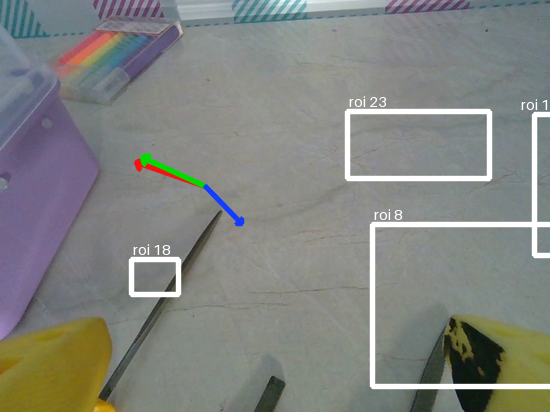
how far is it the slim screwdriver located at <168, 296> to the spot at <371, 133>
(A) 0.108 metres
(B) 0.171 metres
B

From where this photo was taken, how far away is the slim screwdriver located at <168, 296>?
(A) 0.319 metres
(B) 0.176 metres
B

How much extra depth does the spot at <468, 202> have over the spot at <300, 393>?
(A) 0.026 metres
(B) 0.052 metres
B

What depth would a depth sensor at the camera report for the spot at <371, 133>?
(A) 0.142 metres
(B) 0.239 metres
B

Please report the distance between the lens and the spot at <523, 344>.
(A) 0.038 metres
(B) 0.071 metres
B

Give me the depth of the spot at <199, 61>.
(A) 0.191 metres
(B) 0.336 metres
B

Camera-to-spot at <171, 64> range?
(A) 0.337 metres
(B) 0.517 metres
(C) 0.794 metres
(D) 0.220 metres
A

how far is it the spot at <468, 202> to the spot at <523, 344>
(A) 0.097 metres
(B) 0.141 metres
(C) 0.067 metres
B

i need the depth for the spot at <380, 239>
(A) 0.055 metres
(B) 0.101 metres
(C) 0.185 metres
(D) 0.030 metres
C

